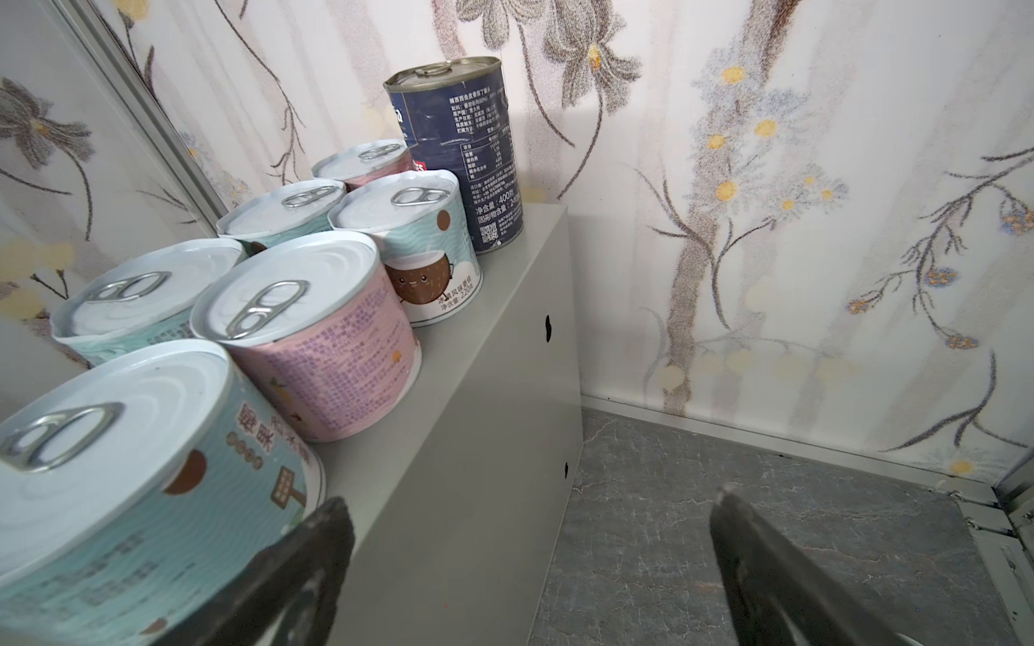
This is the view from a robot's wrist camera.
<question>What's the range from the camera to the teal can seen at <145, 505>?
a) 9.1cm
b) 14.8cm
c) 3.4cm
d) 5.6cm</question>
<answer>a) 9.1cm</answer>
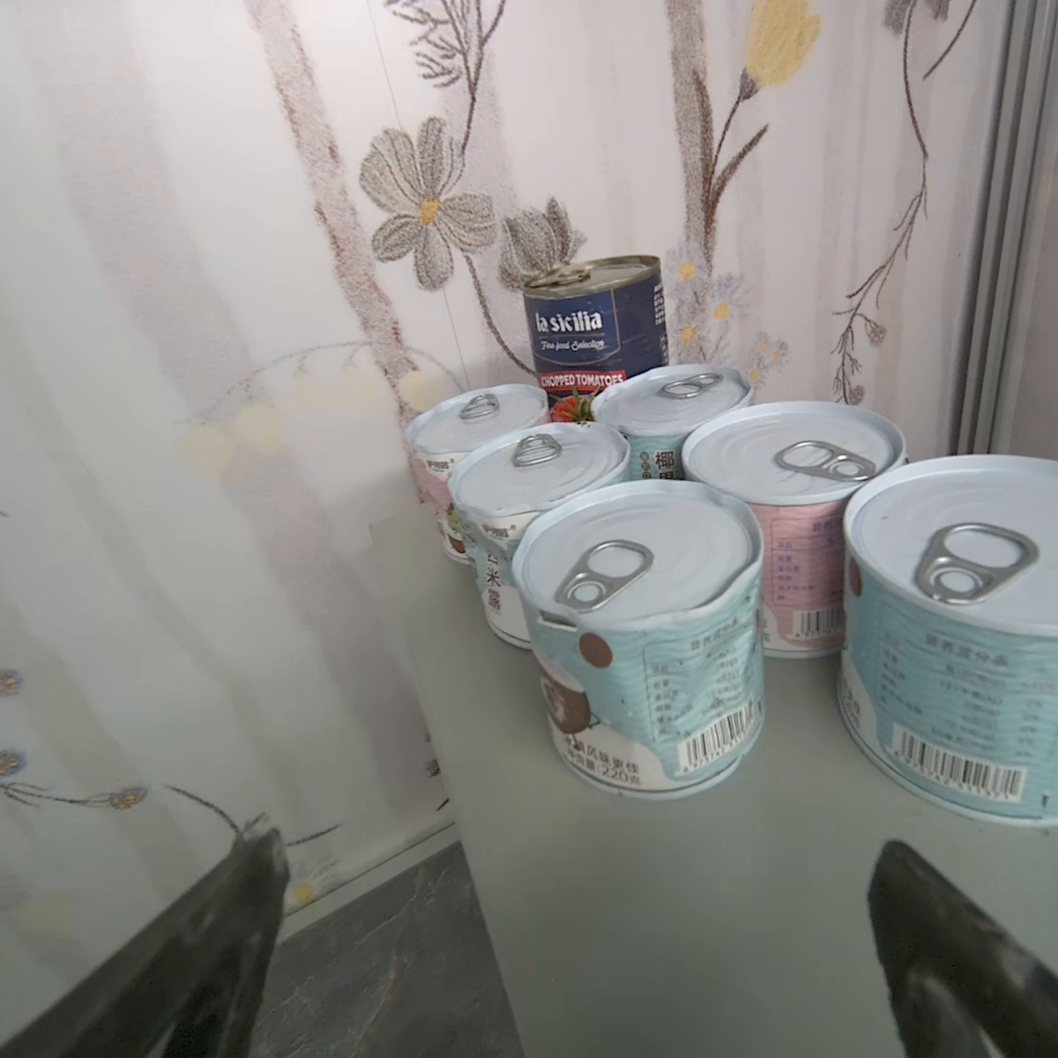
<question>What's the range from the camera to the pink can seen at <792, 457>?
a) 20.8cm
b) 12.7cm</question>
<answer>a) 20.8cm</answer>
